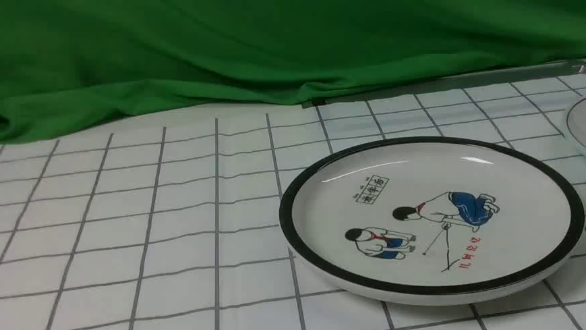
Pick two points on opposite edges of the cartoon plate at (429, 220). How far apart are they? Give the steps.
Actual size: about 17.9 cm
Opposite edges: (280, 221), (583, 221)
Apparent size = 583 - 280 = 303 px
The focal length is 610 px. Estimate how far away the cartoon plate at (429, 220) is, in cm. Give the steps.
Distance from the camera = focal length * actual size / apparent size = 610 * 17.9 / 303 = 36.0 cm
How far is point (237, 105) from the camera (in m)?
0.584
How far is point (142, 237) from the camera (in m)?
0.408
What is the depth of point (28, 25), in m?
0.545
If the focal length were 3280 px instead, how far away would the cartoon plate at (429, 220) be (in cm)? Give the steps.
Distance from the camera = focal length * actual size / apparent size = 3280 * 17.9 / 303 = 193.8 cm
